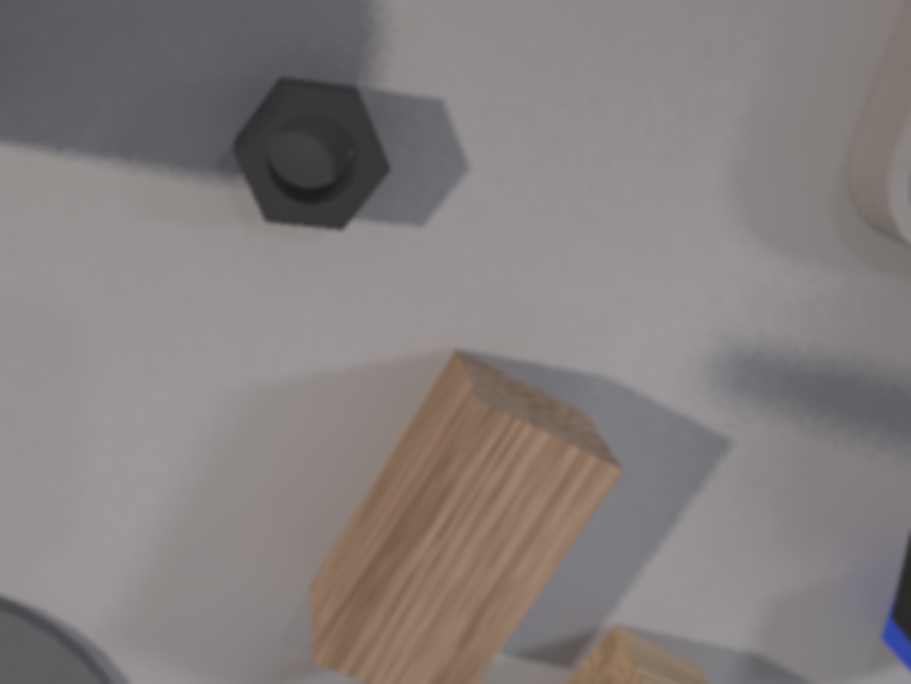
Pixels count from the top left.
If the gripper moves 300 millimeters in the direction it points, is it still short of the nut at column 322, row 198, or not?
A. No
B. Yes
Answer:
A. No
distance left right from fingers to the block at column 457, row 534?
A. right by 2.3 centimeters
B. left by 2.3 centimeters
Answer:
A. right by 2.3 centimeters
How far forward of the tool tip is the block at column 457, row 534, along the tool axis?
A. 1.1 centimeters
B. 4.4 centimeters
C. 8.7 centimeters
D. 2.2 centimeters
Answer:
C. 8.7 centimeters
